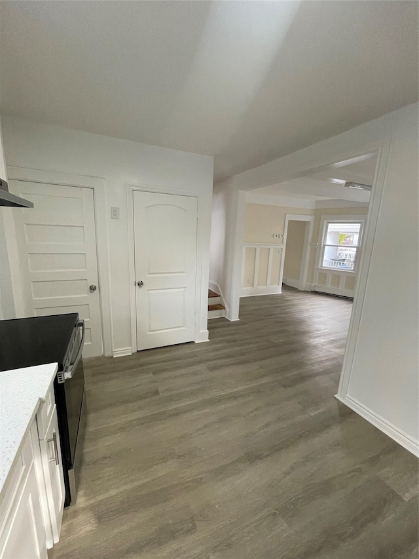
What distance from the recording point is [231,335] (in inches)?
144

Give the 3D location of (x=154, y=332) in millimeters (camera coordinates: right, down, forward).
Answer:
(-731, 701, 3064)

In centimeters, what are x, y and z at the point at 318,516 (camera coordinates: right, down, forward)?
(62, 134, 132)

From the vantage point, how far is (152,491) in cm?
141

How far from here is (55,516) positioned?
112 centimetres

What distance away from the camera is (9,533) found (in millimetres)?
680

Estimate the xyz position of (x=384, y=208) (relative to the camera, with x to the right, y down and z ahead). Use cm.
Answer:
(139, -57, 185)

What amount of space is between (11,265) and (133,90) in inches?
71.7

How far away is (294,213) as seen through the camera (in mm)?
6344

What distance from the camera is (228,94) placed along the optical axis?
162cm

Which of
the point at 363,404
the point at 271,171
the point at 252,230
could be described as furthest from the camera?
the point at 252,230

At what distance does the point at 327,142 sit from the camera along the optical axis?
225 centimetres

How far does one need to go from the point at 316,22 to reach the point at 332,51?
23cm

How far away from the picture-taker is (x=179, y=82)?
1.52 meters

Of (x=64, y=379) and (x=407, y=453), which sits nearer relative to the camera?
(x=64, y=379)

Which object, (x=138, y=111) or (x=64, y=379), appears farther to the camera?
(x=138, y=111)

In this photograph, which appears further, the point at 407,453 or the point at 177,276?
the point at 177,276

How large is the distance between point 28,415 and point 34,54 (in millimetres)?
1854

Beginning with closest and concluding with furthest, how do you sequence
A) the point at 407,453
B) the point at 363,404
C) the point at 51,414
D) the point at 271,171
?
the point at 51,414
the point at 407,453
the point at 363,404
the point at 271,171

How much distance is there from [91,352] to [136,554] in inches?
79.4

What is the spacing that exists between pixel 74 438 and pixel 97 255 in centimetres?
178

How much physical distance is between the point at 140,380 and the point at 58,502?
1.28 m

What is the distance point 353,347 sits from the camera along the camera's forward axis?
6.97 ft
